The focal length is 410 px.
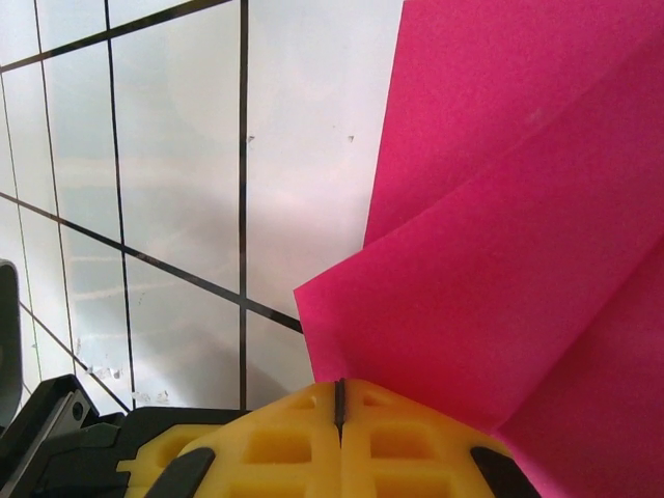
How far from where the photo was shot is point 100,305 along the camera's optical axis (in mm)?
243

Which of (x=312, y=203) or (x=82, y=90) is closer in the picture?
(x=312, y=203)

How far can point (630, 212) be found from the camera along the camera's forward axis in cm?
6.1

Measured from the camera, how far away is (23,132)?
0.970 feet

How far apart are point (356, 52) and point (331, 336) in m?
0.069

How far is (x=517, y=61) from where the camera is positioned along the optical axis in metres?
0.076

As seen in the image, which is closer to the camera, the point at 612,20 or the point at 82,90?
the point at 612,20

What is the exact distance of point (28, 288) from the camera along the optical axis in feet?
1.160

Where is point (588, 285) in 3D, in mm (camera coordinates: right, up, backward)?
(42, -5, -66)

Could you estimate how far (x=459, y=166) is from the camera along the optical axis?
0.282ft

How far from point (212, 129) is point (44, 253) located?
0.243 m

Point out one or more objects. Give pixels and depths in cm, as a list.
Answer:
- sheet [518, 259]: 6.7 cm

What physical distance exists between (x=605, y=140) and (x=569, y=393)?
0.045 metres

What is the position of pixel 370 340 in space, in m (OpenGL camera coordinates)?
(0.008, -0.018, -0.085)

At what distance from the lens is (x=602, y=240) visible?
0.063 m

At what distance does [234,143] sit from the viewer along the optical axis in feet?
0.446

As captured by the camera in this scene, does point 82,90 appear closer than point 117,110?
No

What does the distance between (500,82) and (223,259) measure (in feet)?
0.356
